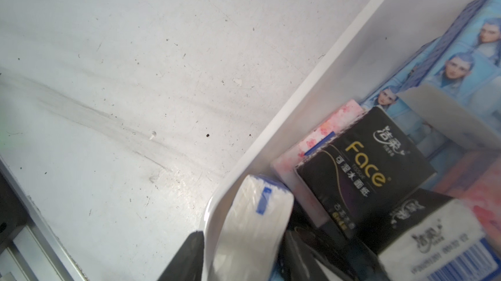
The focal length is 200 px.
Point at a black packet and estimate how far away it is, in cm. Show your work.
Pixel: (368, 168)
Endpoints: (322, 204), (408, 138)
Span in pixels = √((408 − 322)² + (204 − 138)²) = 108 px
Actual span ≈ 6.1 cm
Depth = focal length × actual span / span in pixels = 200 × 6.1 / 108 = 11.3 cm
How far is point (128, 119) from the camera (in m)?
0.192
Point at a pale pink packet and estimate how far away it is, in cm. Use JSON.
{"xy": [350, 111], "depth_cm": 13.6}
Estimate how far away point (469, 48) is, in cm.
10.5
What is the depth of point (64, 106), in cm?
20.3
